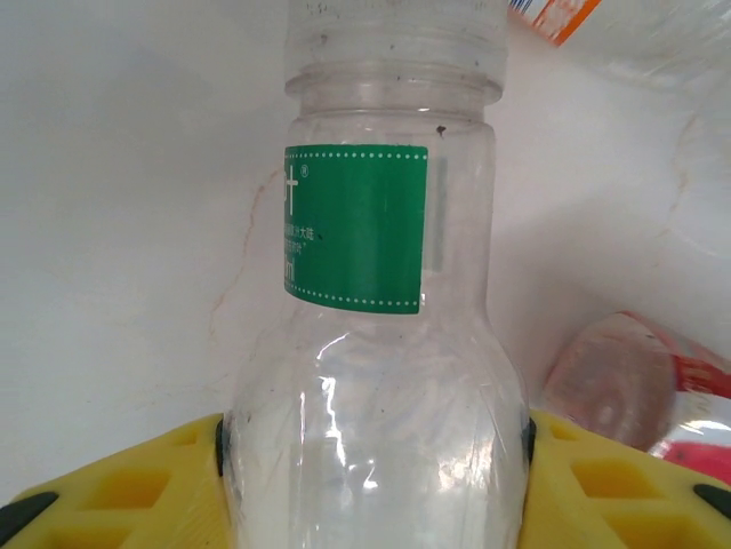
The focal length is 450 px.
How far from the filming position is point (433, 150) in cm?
7.2

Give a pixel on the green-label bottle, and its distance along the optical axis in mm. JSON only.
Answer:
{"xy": [366, 344], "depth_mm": 75}

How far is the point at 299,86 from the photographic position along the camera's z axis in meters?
0.080

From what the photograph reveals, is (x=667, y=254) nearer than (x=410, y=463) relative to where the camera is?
No

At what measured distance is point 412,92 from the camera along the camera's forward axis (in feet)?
0.242

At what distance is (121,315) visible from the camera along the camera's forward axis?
0.190m

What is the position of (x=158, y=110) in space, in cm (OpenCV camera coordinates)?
(-8.2, -6.4, 17.5)

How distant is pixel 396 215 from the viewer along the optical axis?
0.072 m

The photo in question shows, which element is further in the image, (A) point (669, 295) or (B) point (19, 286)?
(B) point (19, 286)

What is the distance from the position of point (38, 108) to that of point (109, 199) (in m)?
0.045

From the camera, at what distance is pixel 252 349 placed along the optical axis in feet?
0.612

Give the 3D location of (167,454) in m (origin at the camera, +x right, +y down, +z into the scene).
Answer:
(-0.033, 0.030, 0.075)

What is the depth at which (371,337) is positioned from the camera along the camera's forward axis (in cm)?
7.5

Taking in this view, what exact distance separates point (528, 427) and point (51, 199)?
19.9 cm

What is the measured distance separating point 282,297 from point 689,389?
5.37 inches

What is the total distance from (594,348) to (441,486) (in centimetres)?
11.1

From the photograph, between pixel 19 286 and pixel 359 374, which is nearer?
pixel 359 374

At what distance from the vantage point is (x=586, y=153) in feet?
0.539
